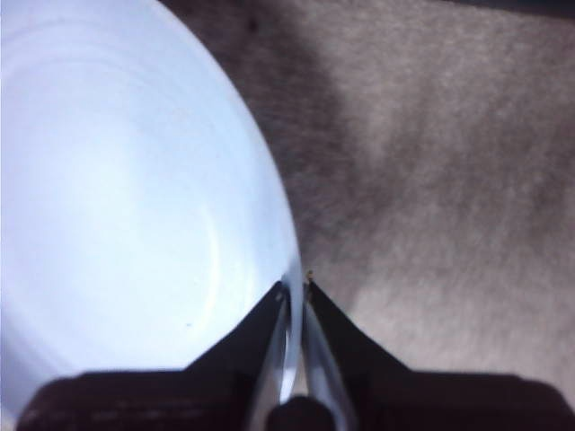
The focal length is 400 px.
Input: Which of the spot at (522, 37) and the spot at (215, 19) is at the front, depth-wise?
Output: The spot at (522, 37).
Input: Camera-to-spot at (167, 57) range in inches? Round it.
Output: Around 5 inches.
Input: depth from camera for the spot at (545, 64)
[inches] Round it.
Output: Around 4 inches.
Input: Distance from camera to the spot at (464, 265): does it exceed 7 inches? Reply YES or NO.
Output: NO.
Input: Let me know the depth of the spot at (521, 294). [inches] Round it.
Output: Around 5 inches.
